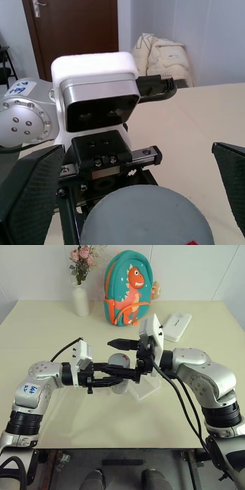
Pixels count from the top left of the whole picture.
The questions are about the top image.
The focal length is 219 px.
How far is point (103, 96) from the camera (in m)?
0.109
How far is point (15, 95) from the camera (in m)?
0.198
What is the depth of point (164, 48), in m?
1.121
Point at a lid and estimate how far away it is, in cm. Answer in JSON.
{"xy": [145, 227], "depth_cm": 8.0}
